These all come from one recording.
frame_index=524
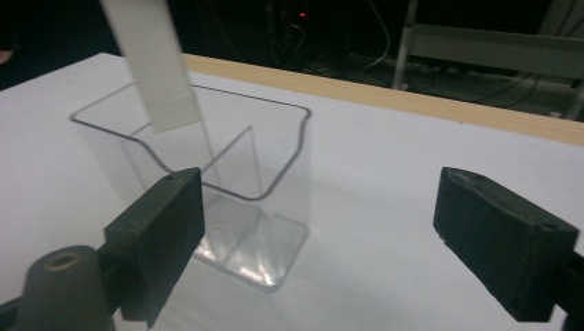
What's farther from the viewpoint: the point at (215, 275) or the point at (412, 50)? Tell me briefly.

The point at (412, 50), by depth.

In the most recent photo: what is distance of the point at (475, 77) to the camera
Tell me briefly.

Somewhere near 68.9 inches.

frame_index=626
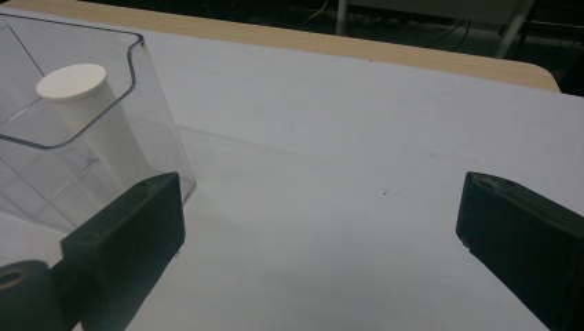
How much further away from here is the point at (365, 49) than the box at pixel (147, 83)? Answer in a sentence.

I'd say 9.3 inches.

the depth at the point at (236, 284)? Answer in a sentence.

That's 6.2 inches.

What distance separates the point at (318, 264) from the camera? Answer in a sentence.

It's roughly 6.4 inches from the lens.

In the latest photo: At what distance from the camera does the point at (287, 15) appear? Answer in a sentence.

That's 64.5 inches.

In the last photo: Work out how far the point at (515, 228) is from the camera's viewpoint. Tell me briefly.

2.7 inches, roughly.

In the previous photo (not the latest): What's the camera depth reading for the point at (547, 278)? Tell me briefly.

Somewhere near 2.4 inches.

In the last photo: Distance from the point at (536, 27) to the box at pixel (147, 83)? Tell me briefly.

Roughly 86.2 inches.

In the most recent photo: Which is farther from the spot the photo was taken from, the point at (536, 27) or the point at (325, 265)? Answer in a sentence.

The point at (536, 27), it's more distant.

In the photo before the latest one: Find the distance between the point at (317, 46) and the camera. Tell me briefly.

76.3 inches.

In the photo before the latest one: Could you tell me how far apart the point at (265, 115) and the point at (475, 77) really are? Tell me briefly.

78.3 inches

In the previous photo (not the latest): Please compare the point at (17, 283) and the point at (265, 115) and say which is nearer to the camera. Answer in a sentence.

It's the point at (265, 115).

